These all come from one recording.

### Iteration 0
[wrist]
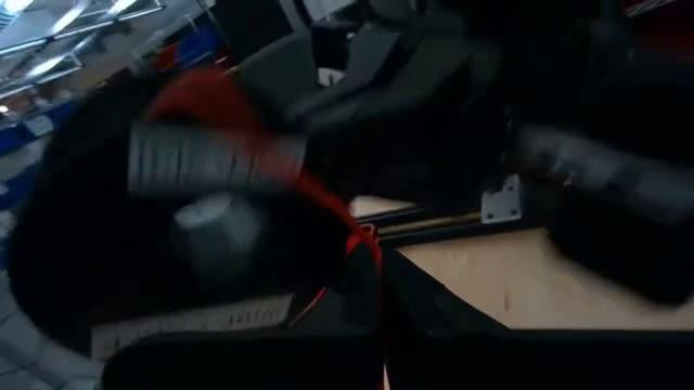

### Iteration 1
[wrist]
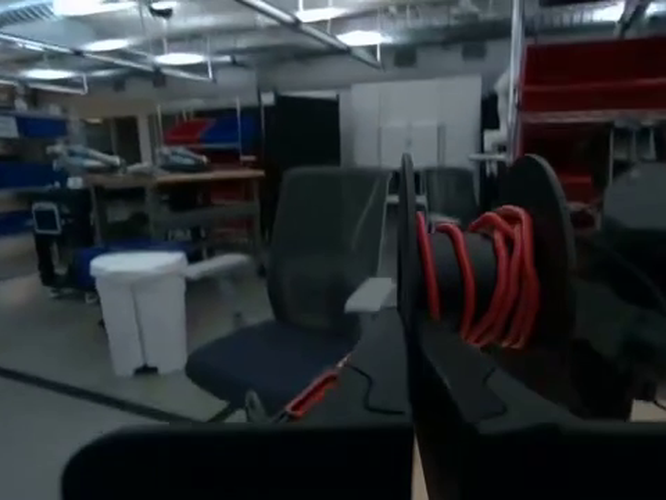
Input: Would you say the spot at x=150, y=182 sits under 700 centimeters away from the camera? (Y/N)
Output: Y.
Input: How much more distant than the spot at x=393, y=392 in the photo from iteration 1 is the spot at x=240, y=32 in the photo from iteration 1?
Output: 511.3 centimeters.
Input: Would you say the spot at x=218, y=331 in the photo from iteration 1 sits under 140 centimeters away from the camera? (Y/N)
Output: N.
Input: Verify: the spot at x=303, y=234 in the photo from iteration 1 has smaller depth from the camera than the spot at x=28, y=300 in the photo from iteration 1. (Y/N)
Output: Y.
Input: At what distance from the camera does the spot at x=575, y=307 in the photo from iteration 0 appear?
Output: 35.2 centimeters.
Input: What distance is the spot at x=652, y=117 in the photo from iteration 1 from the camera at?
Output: 144.2 centimeters.
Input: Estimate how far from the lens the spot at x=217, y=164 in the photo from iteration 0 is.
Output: 9.1 centimeters.
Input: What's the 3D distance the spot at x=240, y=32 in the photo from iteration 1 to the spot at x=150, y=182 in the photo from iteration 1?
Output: 280.7 centimeters.
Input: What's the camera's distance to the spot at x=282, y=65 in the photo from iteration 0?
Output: 137.2 centimeters.
